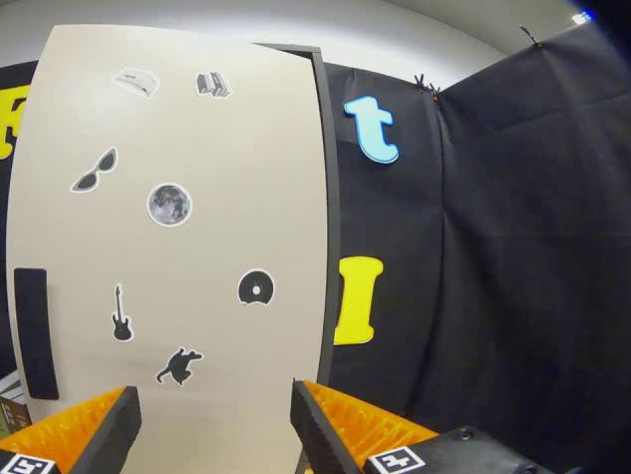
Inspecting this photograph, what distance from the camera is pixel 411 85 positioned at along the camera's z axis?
1.290 meters

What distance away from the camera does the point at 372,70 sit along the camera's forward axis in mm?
1281

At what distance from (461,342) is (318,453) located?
1.202 m

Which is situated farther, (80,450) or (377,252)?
(377,252)

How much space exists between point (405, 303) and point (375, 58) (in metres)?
1.212

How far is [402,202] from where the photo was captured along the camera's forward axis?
1.150 metres

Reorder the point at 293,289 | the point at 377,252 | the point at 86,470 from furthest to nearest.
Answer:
the point at 377,252, the point at 293,289, the point at 86,470

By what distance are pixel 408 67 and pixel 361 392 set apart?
1613 mm

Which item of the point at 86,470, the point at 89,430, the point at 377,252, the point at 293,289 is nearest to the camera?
the point at 86,470

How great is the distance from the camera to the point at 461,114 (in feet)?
4.132

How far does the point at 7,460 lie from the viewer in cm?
3.7

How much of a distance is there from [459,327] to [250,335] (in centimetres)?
102.8

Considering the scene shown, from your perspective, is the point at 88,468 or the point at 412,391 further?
the point at 412,391

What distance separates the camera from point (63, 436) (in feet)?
0.223

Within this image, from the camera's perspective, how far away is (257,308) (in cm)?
34.9

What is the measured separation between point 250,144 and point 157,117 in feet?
0.368

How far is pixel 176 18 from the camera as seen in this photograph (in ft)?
3.235

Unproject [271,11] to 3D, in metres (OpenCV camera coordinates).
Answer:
(-0.089, -1.186, 1.157)

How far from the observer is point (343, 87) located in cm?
113.7

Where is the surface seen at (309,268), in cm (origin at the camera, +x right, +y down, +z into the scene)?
(-0.6, 4.3, 38.8)

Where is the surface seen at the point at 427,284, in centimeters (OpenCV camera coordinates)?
(41.9, 18.9, 114.5)

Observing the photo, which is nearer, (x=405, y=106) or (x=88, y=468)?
(x=88, y=468)

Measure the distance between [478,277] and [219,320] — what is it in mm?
1102
